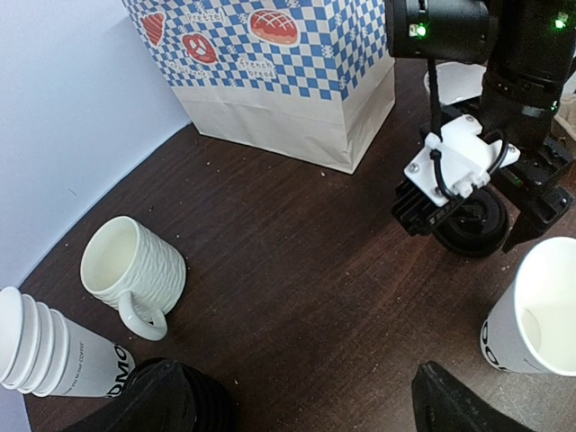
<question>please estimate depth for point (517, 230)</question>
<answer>I'd estimate 0.191 metres.</answer>
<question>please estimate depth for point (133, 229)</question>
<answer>I'd estimate 0.294 metres.</answer>
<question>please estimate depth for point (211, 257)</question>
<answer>I'd estimate 0.341 metres.</answer>
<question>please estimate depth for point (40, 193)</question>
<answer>I'd estimate 0.412 metres.</answer>
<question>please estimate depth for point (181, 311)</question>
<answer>I'd estimate 0.313 metres.</answer>
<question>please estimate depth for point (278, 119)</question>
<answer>I'd estimate 0.338 metres.</answer>
